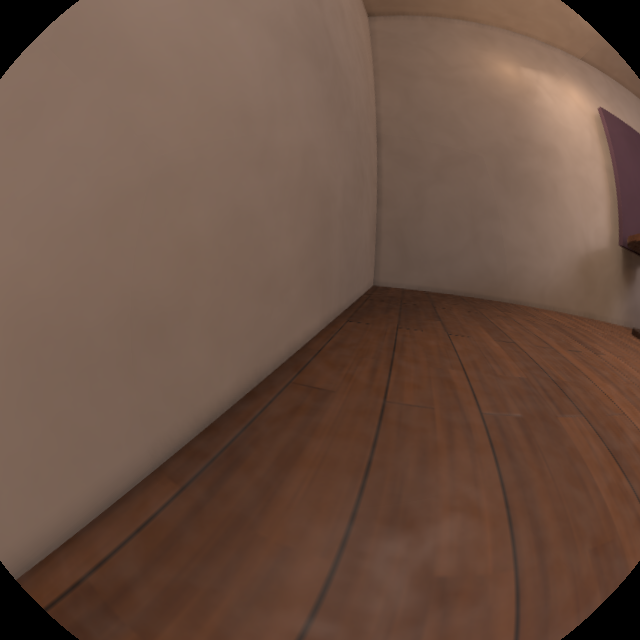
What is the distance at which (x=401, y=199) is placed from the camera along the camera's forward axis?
157.2cm

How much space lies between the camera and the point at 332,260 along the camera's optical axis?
0.773 m

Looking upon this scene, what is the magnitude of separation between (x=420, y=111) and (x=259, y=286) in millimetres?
2035

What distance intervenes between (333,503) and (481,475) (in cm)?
18.8

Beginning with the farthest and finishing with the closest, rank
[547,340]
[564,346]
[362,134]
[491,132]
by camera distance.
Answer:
[491,132]
[362,134]
[547,340]
[564,346]

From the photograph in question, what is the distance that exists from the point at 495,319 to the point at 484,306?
350mm

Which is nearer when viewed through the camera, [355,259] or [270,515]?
[270,515]

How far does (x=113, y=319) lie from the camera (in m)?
0.167

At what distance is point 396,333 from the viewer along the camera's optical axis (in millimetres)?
738

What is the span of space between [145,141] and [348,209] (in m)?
0.840

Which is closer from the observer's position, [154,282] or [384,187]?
[154,282]

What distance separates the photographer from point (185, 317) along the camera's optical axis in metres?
0.258

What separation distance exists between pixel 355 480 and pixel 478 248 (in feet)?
5.951

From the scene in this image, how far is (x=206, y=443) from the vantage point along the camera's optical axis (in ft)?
0.889

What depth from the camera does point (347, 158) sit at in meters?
0.803

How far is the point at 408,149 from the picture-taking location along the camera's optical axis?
1.433 meters

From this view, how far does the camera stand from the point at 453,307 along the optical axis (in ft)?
3.828

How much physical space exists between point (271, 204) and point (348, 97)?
0.848 m

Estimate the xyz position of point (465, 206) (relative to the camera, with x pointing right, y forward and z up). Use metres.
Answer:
(1.069, 1.414, 0.834)

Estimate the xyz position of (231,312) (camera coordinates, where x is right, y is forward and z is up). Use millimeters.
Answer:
(-131, 341, 11)

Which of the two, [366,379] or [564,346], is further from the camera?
[564,346]

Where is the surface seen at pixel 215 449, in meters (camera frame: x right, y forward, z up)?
(-0.136, 0.264, -0.169)

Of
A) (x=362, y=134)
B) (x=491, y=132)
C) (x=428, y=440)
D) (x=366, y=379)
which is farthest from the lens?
(x=491, y=132)
